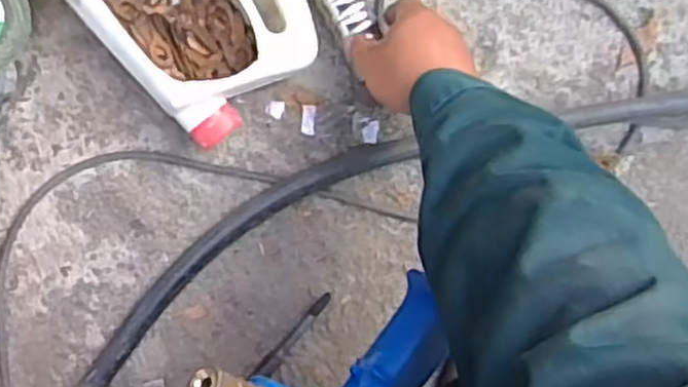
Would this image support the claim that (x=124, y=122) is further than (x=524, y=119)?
Yes

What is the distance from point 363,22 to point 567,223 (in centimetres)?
34.4

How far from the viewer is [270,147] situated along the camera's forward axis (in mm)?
708

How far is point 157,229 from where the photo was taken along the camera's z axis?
687mm

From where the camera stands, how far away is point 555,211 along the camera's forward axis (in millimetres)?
412

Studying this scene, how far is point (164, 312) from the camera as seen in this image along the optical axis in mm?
687

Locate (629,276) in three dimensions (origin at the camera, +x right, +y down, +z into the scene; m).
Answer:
(0.128, 0.038, 0.365)

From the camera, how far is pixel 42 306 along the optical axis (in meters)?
0.662

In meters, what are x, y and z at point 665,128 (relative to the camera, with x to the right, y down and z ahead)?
(0.311, -0.063, 0.789)

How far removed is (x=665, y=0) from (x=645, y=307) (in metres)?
0.537

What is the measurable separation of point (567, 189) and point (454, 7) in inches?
14.34

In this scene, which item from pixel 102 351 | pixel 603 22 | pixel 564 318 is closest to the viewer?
pixel 564 318

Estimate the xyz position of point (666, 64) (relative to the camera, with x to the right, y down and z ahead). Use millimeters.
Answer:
(314, -128, 795)

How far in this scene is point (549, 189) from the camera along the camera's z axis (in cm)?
42.5

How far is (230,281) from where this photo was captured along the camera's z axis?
27.56 inches

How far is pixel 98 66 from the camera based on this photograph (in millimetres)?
665

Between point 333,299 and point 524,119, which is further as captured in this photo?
point 333,299

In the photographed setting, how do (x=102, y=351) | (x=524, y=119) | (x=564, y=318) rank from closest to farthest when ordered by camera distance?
(x=564, y=318) → (x=524, y=119) → (x=102, y=351)

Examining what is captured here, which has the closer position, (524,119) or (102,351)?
(524,119)

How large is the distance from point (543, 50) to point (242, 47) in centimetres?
29.3

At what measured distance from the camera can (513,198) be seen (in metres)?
0.434

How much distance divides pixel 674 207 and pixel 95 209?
55.8cm

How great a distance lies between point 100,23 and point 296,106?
19.3 cm
